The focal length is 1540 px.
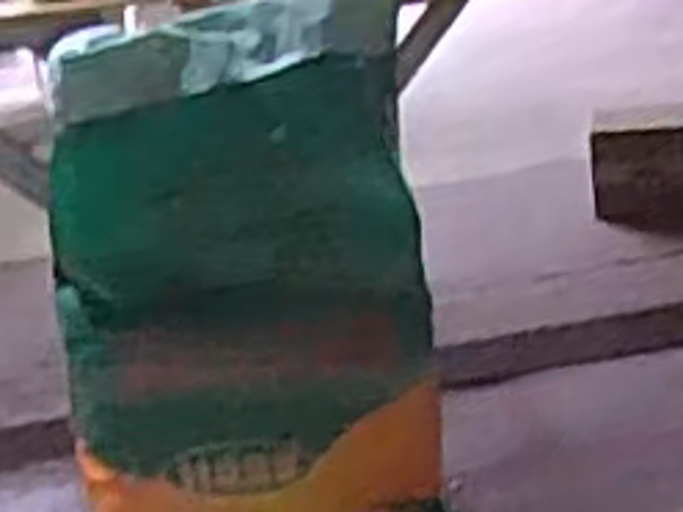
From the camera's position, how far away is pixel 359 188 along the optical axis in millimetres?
1772

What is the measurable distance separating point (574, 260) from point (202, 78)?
1116 millimetres

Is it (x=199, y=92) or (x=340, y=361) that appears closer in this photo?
(x=199, y=92)

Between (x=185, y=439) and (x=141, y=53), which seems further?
(x=185, y=439)

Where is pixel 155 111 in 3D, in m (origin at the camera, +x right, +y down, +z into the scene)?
(-0.191, -0.149, 1.603)

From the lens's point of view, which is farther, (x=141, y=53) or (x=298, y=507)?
(x=298, y=507)

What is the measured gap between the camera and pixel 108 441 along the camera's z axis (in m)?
1.756

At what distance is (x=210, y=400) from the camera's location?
1.751 meters

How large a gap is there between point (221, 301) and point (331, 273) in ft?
0.429

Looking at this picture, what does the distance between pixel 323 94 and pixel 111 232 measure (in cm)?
28.9

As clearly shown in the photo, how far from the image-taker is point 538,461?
81.29 inches

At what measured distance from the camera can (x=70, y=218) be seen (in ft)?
5.335

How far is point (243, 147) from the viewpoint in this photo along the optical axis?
1695 millimetres

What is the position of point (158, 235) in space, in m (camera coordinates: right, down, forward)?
(-0.194, -0.022, 1.658)

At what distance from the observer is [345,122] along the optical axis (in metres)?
1.759

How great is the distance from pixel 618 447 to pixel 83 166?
0.891 metres

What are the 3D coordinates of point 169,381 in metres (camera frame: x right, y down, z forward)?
(-0.191, 0.140, 1.734)

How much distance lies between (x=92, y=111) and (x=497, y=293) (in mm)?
1067

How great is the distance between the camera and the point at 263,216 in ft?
5.641

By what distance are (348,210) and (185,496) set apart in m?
0.375

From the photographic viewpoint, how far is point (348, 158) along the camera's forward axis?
176.5 cm
